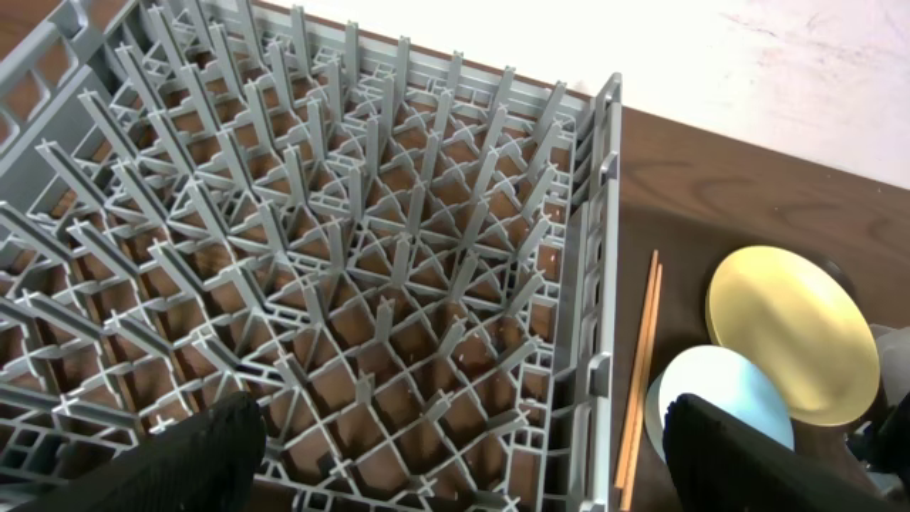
right shift needed to reach the light blue bowl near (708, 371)? Yes or no?
yes
From the fingertips, how far forward (along the gripper axis) is the light blue bowl in mm? No need to be exact. Don't use digits.
two hundred forty-seven millimetres
